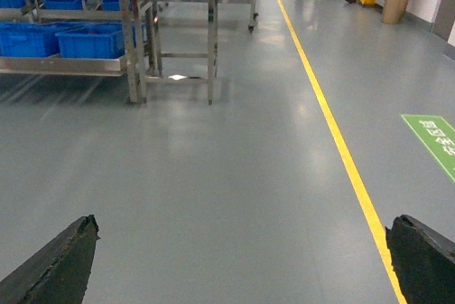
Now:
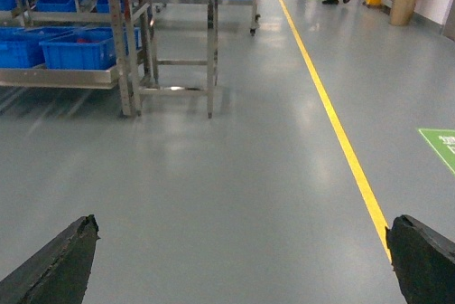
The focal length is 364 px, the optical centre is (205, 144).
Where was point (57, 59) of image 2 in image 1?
[71, 49]
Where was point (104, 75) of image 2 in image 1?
[114, 63]
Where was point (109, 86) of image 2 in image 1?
[118, 73]
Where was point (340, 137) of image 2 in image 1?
[330, 121]
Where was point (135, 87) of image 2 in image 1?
[142, 75]
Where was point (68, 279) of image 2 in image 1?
on the gripper
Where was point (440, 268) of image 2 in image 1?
on the gripper
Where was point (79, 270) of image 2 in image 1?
on the gripper
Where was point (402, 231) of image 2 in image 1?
on the gripper
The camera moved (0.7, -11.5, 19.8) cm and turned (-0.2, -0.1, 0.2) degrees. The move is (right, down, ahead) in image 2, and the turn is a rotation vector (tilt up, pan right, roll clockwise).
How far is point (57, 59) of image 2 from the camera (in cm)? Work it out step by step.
Match in image 1: (71, 49)
Lens distortion: small
Without the rotation = (71, 49) rotated by (0.2, 0.1, -0.2) degrees = (71, 48)
Disparity in x = 71 − 57 = 14 px
Pixels from centre = 71 − 205 = -134 px
Depth = (focal length × move right − pixels from centre × move ahead) / disparity = (364 × 0.7 − (-134) × 19.8) / 14 = (254.8 − (-2653.2)) / 14 = 2908 / 14 = 207.7 cm
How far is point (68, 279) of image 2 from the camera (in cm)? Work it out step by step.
Match in image 1: it moves with the camera, so can't triangulate
Depth ≈ 8.2 cm
